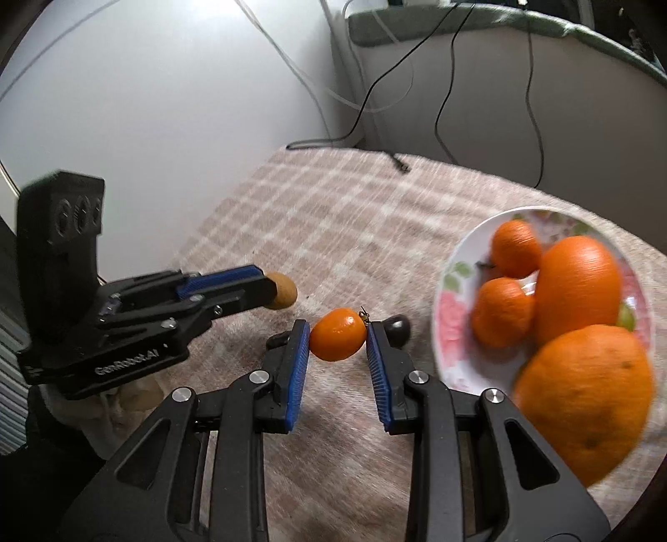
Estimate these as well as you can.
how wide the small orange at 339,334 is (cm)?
2.8 centimetres
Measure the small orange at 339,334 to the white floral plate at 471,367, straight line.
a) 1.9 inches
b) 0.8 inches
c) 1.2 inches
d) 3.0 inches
d
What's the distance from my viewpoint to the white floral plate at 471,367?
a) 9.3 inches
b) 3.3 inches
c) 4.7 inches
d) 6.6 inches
c
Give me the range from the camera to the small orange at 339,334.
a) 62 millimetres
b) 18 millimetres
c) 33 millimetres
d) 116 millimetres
d
